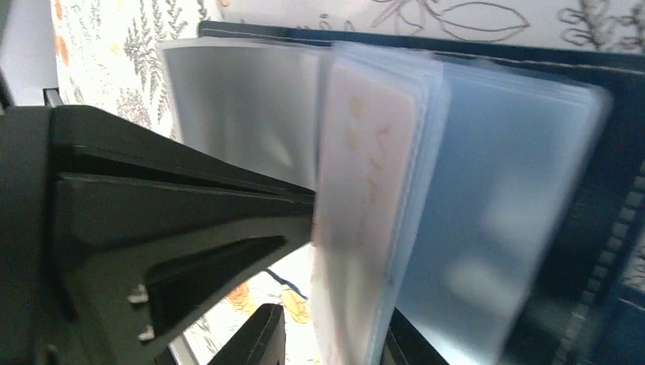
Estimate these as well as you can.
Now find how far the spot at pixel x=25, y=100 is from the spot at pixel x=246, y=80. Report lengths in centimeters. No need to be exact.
Roughly 48 cm in a straight line.
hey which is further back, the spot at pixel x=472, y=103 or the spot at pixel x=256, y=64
The spot at pixel x=256, y=64 sits farther back.
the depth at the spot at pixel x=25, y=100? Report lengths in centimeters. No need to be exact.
46 cm.
